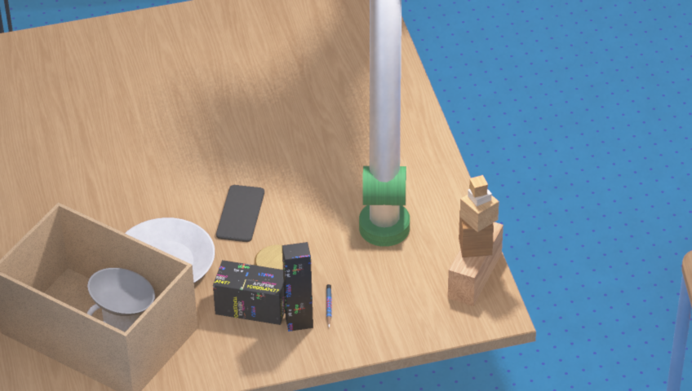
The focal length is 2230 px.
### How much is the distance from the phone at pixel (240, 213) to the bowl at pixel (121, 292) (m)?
0.36m

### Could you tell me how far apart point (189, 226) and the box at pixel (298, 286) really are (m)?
0.34m

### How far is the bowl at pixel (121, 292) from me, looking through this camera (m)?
4.02m

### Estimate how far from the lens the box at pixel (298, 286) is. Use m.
4.00m

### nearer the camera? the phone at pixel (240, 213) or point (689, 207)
The phone at pixel (240, 213)

